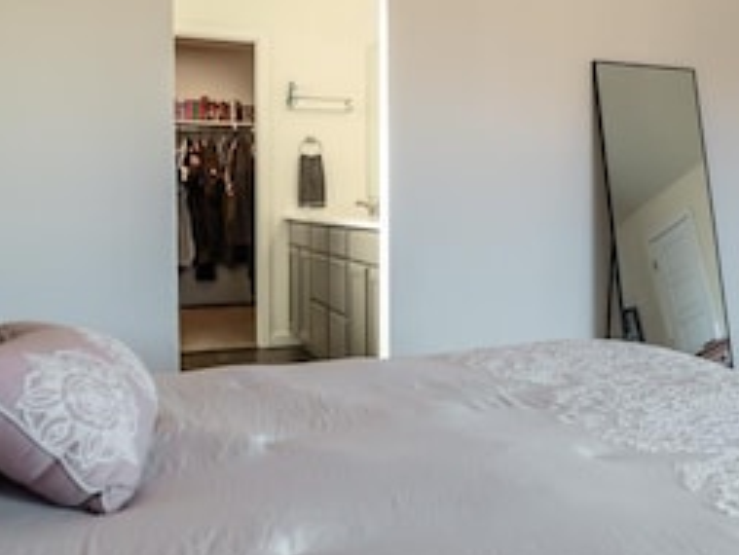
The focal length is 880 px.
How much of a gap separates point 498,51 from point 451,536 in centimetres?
288

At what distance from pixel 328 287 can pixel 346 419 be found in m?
3.55

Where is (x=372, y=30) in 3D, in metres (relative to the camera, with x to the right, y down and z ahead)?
(0.04, -1.71, 6.09)

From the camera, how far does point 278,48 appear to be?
5.95m

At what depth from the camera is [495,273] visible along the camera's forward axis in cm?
357

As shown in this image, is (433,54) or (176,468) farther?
(433,54)

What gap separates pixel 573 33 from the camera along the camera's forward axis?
3612 millimetres

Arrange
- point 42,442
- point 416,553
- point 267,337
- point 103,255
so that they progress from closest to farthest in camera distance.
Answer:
point 416,553, point 42,442, point 103,255, point 267,337

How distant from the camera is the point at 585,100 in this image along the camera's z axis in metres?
3.64

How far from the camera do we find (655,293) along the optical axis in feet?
12.1

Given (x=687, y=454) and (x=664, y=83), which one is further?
(x=664, y=83)

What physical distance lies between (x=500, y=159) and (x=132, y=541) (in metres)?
2.79

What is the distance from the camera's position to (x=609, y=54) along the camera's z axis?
366 cm

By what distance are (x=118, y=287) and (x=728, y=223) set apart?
261cm

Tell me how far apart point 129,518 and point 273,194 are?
5.08 m

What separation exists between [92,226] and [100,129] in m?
0.32

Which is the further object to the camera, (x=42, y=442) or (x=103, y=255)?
(x=103, y=255)

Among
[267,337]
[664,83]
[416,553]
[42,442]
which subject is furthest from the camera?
[267,337]

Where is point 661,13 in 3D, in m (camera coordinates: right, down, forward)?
(1.31, -1.20, 3.73)

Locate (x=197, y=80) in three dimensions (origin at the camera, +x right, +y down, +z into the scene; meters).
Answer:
(-1.42, -1.72, 7.96)

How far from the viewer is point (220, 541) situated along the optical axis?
96 centimetres

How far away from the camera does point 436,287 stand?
350 centimetres

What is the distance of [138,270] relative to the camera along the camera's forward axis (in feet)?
10.5
